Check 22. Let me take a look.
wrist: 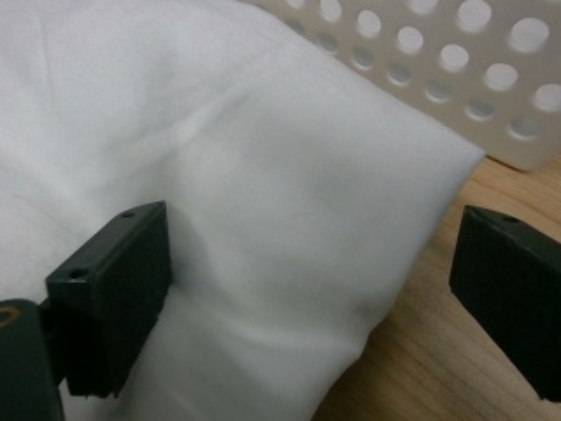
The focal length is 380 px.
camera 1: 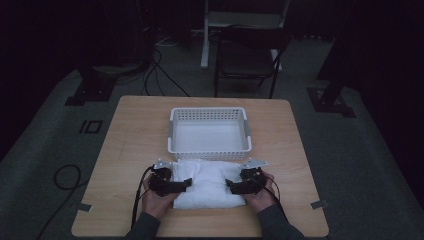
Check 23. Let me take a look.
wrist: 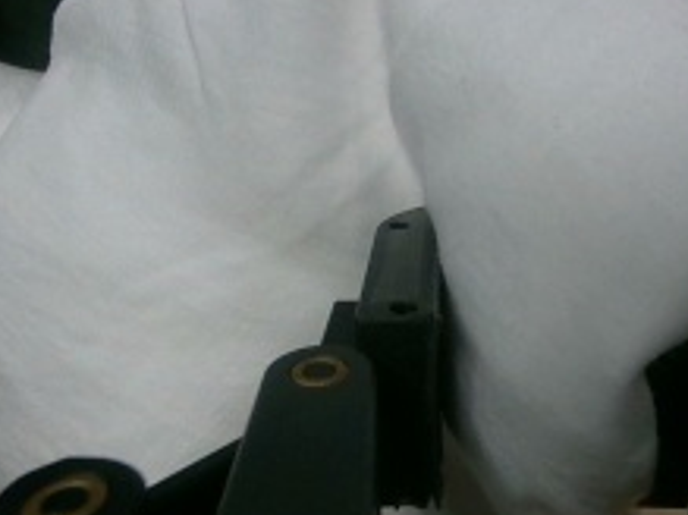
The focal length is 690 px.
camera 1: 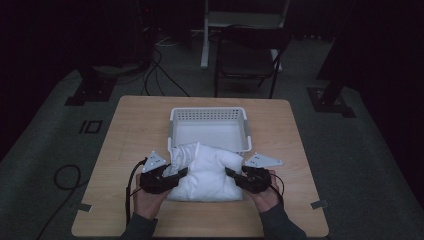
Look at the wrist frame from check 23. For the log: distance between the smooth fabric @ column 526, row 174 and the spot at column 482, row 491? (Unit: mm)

41

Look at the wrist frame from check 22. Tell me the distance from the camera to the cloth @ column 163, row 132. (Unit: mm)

108

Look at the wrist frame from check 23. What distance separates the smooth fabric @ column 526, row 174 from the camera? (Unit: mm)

77

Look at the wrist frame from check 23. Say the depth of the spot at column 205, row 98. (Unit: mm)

128

